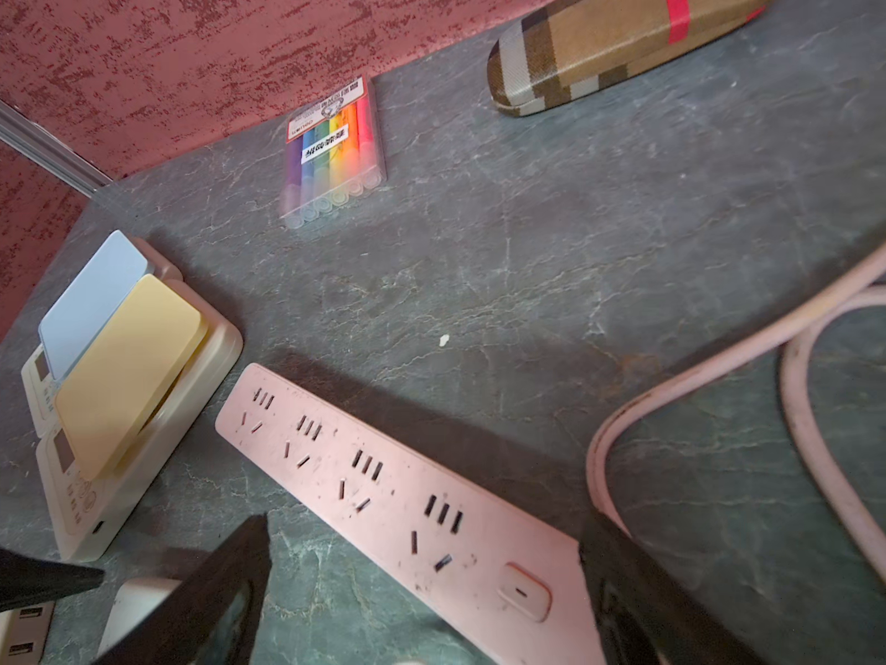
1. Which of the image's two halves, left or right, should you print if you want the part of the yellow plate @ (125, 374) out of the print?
right
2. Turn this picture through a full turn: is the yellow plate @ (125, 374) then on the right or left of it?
left
